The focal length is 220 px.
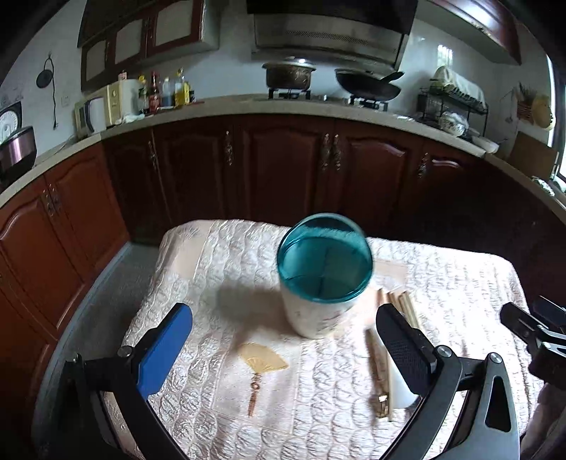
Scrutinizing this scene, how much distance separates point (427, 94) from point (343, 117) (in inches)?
34.11

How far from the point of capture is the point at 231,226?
0.44 m

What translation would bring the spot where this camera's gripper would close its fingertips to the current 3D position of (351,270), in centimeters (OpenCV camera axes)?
(9.4, 0.2, 15.4)

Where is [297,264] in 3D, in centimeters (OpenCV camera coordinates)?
(2.0, 3.0, 29.9)

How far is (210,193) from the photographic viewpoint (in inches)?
38.52

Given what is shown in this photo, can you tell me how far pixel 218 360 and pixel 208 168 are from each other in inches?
32.95

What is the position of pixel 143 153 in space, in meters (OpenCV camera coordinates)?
(-0.691, -0.446, 0.843)

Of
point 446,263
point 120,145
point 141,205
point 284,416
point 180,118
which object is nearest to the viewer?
point 284,416

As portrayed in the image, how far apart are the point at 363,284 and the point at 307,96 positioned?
3.335 feet

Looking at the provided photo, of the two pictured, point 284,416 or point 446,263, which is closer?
point 284,416

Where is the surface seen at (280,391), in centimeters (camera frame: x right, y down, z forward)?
(-0.3, 19.9, 24.2)

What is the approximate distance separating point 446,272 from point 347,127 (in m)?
0.64

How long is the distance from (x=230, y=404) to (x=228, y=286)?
20.3 centimetres

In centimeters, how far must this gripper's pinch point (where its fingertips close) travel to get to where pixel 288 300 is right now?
14.3

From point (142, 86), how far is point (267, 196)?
107.8 centimetres

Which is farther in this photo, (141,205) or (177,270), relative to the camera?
(141,205)

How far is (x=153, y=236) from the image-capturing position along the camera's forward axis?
3.894ft

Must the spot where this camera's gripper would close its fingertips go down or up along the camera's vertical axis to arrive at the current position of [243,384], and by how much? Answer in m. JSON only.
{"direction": "down", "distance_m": 0.157}

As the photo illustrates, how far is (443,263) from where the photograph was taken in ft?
1.24

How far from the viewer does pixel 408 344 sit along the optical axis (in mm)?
72

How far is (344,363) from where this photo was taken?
0.27 m

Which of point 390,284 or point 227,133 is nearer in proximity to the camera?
point 390,284

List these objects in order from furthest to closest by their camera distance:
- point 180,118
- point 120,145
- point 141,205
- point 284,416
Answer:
point 141,205, point 120,145, point 180,118, point 284,416

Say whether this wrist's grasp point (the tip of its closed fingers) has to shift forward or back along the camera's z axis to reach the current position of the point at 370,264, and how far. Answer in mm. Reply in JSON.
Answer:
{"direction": "forward", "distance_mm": 134}

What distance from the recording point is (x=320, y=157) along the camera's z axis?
0.83 meters

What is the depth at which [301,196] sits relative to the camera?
951 mm

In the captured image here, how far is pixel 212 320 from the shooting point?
32.5cm
